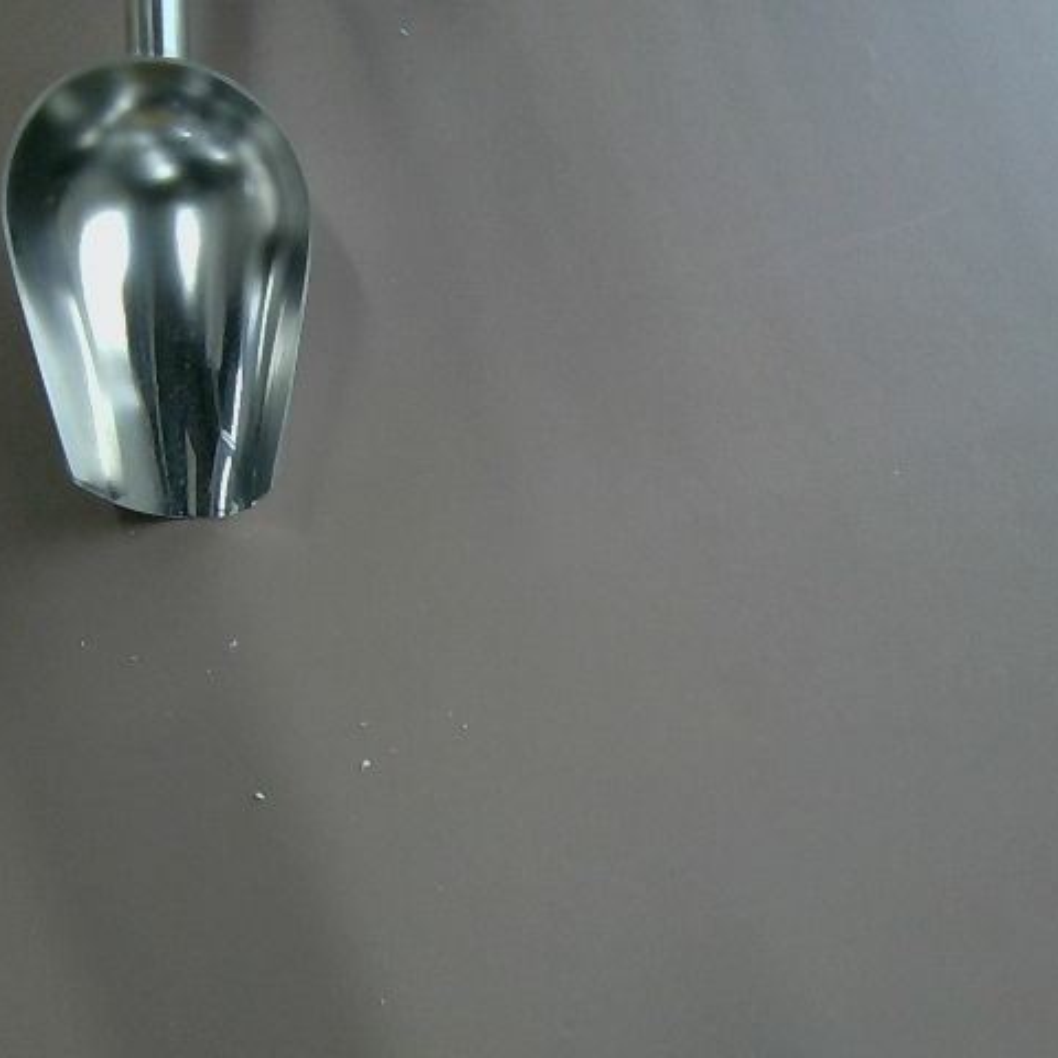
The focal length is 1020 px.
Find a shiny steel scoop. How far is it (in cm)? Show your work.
Position in the image: (155, 214)
Endpoints: (12, 257), (307, 257)
Size in the image = 307 - 12 = 295 px
Physical size ≈ 9.3 cm
Distance = focal length * physical size / size in the image = 1020 * 9.3 / 295 = 32.2 cm
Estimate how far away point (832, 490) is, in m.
0.376
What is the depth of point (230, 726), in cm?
36.6
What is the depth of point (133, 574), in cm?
36.4
